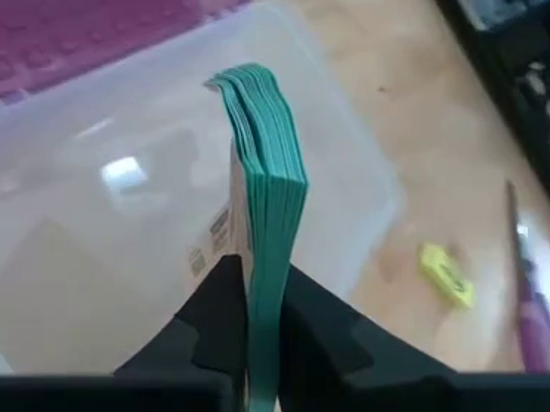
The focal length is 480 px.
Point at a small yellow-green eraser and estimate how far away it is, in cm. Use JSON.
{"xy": [439, 266], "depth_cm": 31.6}
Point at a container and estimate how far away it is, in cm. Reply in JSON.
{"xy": [46, 206], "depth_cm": 18.0}
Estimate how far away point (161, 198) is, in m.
0.211
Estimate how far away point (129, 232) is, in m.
0.197
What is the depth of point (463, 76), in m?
0.464
